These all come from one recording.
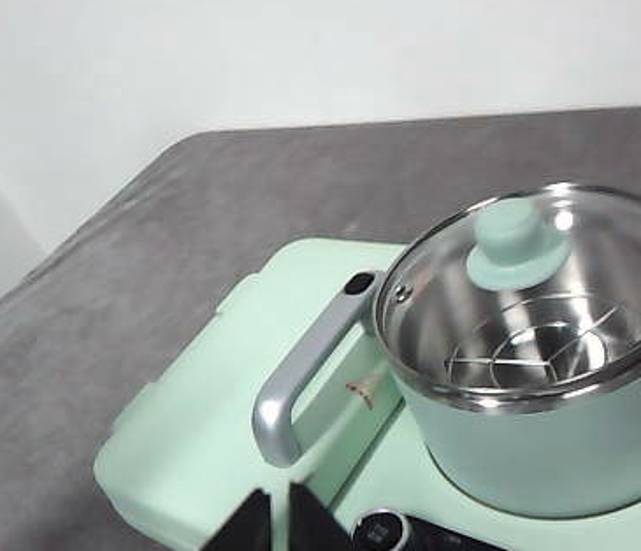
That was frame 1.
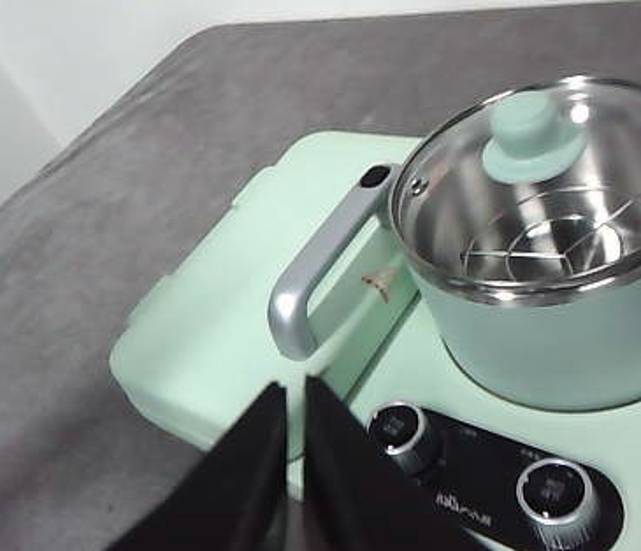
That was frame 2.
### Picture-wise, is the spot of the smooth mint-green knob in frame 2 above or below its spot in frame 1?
above

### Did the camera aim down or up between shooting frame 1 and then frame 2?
down

